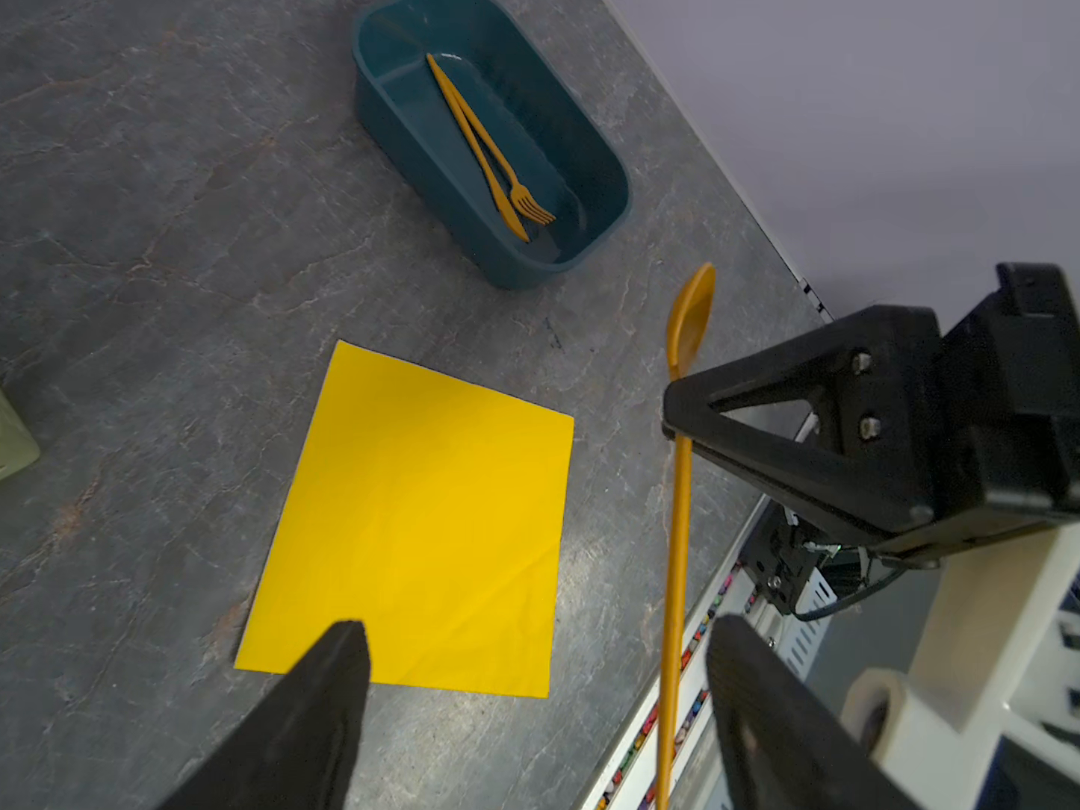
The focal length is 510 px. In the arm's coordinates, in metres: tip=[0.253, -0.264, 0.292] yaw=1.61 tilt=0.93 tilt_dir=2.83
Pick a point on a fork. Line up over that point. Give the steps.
Fork: at (532, 207)
Spot straight below the gripper: (343, 607)
Error right in the picture ≈ 0.129 m
Error up in the picture ≈ 0.321 m
Picture right, in the arm's axes = (cos(yaw), sin(yaw)) = (cos(1.61), sin(1.61)) = (-0.039, 0.999)
Picture up, in the arm's axes = (-sin(yaw), cos(yaw)) = (-0.999, -0.039)
Move = error right · picture right + error up · picture up = 0.129 · (-0.039, 0.999) + 0.321 · (-0.999, -0.039) = (-0.326, 0.116) m
Target = tip + move = (0.253, -0.264) + (-0.326, 0.116) = (-0.073, -0.148) m
Distance to move = √((-0.326)² + 0.116²) = 0.346 m
Lined up to begin with (within 0.02 m)? 0.346 ≥ 0.02, so no
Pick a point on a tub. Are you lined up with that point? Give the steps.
Tub: at (417, 171)
Spot straight below the gripper: (343, 607)
Error right in the picture ≈ 0.014 m
Error up in the picture ≈ 0.299 m
Picture right, in the arm's axes = (cos(yaw), sin(yaw)) = (cos(1.61), sin(1.61)) = (-0.039, 0.999)
Picture up, in the arm's axes = (-sin(yaw), cos(yaw)) = (-0.999, -0.039)
Move = error right · picture right + error up · picture up = 0.014 · (-0.039, 0.999) + 0.299 · (-0.999, -0.039) = (-0.299, 0.002) m
Target = tip + move = (0.253, -0.264) + (-0.299, 0.002) = (-0.046, -0.262) m
Distance to move = √((-0.299)² + 0.002²) = 0.299 m
Lined up (within 0.02 m)? 0.299 ≥ 0.02, so no
